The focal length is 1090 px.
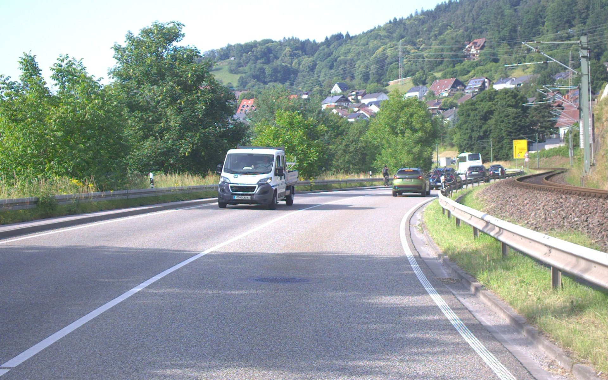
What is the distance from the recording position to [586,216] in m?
21.5

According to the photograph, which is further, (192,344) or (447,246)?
(447,246)

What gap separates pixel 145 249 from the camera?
19719mm

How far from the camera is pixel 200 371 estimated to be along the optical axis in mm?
8187

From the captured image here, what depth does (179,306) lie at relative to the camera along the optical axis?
1192 cm

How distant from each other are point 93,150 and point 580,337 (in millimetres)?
28855

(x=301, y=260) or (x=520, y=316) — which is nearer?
(x=520, y=316)

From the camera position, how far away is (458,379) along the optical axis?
319 inches

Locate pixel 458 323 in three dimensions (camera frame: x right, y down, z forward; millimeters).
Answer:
(1604, 1392, 11108)

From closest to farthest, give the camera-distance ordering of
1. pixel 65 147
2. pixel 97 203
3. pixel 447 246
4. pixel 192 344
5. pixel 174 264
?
pixel 192 344
pixel 174 264
pixel 447 246
pixel 97 203
pixel 65 147

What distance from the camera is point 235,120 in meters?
58.8

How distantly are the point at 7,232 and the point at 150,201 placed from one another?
17849 mm

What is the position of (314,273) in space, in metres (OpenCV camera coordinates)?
(0.19, 1.28, 16.07)

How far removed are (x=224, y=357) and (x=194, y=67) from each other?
47.1m

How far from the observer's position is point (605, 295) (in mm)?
10833

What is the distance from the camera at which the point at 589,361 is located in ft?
27.4

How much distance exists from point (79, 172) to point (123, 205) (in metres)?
2.24

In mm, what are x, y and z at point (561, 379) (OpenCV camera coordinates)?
(1987, 1469, 8316)

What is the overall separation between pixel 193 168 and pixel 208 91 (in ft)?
13.3

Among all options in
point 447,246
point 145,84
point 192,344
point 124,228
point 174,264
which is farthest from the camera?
point 145,84

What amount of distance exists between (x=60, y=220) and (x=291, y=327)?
1668 centimetres

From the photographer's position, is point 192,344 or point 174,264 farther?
point 174,264

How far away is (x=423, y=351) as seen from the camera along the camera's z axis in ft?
30.7
